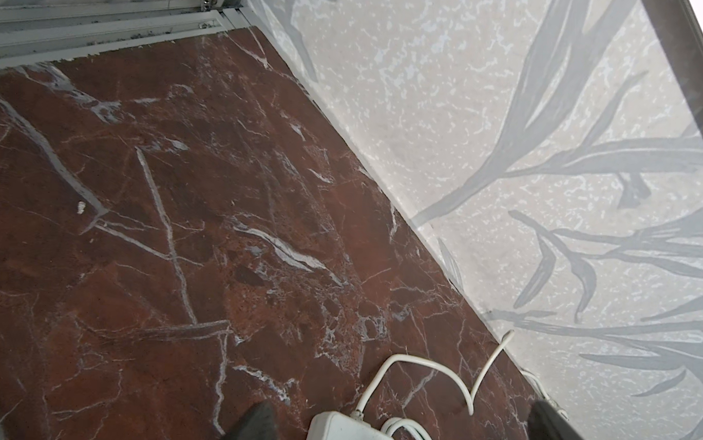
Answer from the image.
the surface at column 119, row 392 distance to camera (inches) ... 9
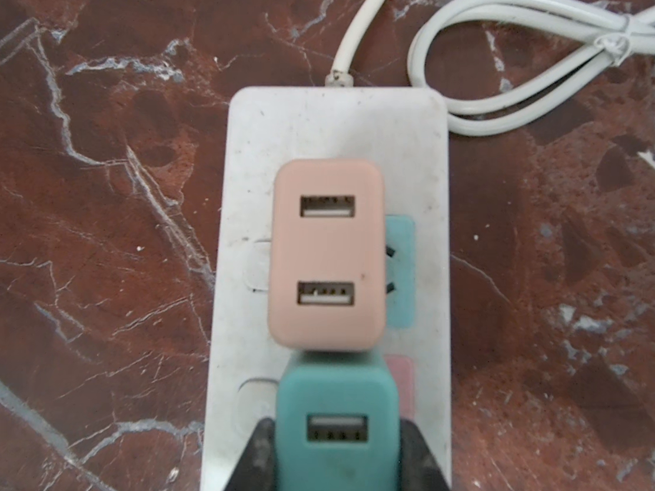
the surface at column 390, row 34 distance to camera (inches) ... 7
